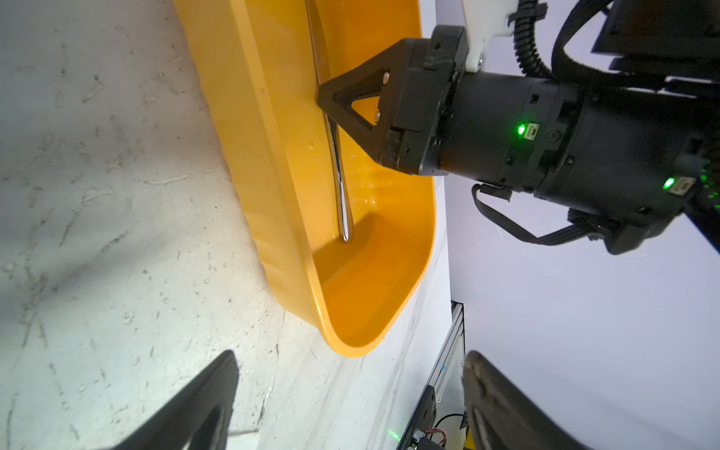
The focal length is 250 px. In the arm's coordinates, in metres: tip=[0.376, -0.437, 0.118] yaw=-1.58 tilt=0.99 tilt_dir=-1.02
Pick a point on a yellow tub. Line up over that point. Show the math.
Yellow tub: pixel (346, 286)
Where the gripper would land: (224, 312)
Error right in the image ~ 0.091 m
Error up in the image ~ -0.001 m
Image right, in the arm's axes = (cos(yaw), sin(yaw)) = (cos(-1.58), sin(-1.58)) = (-0.009, -1.000)
Image up, in the arm's axes = (-sin(yaw), cos(yaw)) = (1.000, -0.009)
Move = error right * image right + error up * image up = 0.091 * (-0.009, -1.000) + (-0.001) * (1.000, -0.009) = (-0.002, -0.091) m
Goal = tip + move = (0.376, -0.437) + (-0.002, -0.091) = (0.374, -0.528) m
Distance to move = sqrt((-0.002)**2 + (-0.091)**2) = 0.091 m
Lined up before the move (within 0.02 m)? 0.091 >= 0.02, so no
